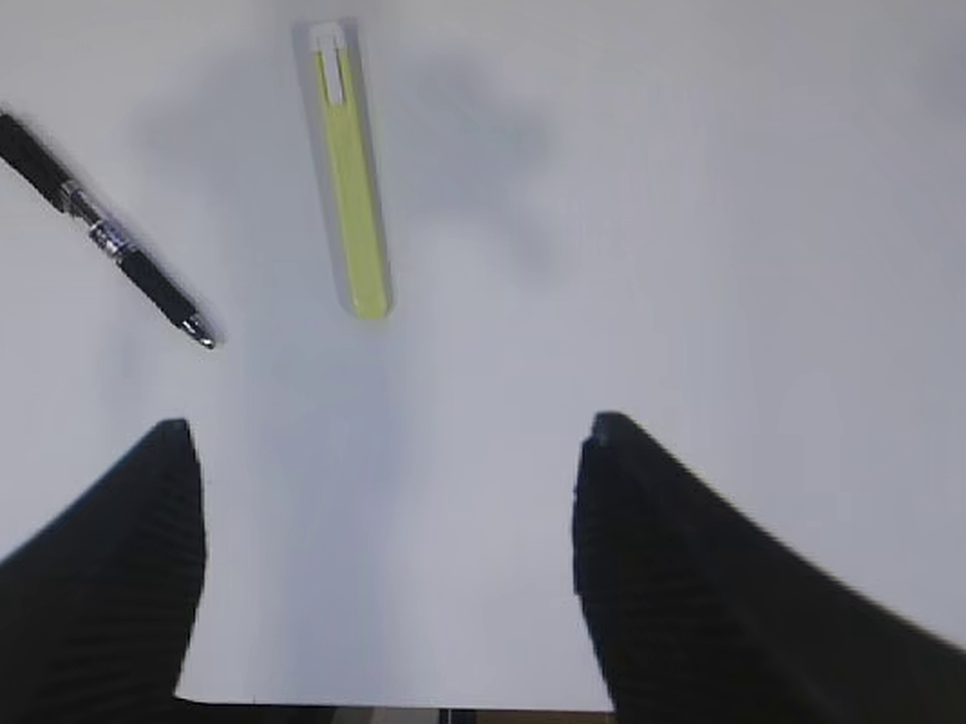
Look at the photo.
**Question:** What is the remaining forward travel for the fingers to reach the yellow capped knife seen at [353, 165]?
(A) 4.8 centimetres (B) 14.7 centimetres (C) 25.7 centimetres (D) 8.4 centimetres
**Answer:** C

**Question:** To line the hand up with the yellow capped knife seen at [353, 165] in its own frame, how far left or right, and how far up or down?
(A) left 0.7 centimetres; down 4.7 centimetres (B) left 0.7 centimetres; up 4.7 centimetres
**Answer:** A

